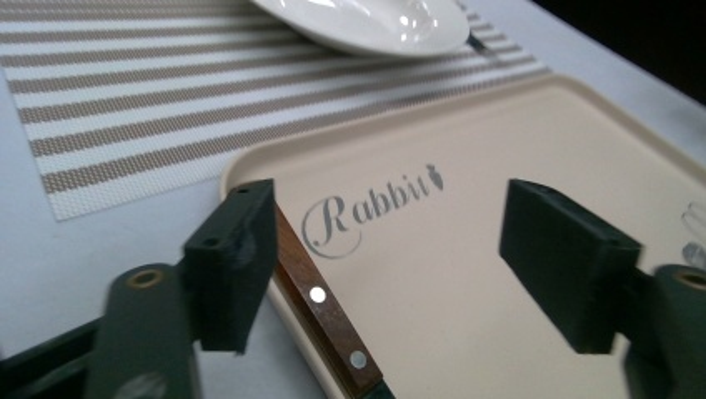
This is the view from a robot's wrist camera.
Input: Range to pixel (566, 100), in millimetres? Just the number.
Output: 352
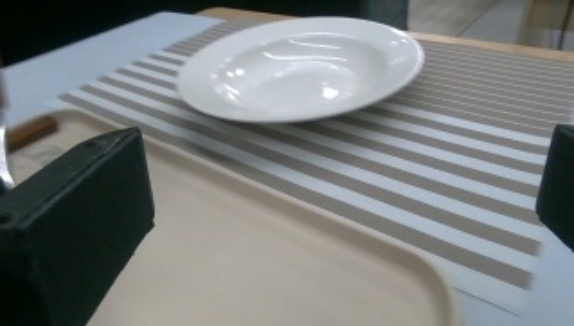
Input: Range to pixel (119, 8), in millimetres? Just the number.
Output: 975
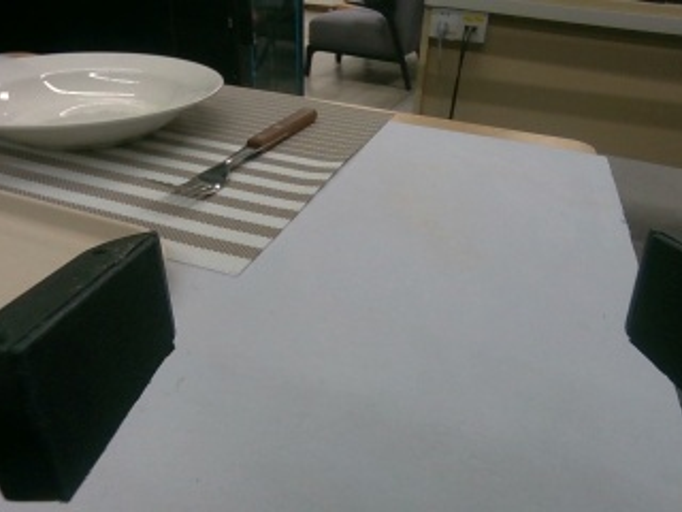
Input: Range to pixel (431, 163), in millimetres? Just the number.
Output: 358
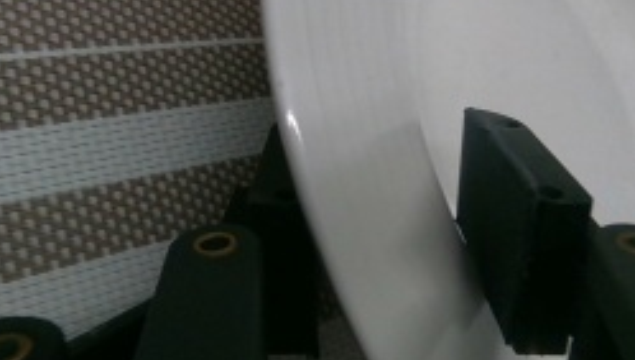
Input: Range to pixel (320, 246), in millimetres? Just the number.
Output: 66
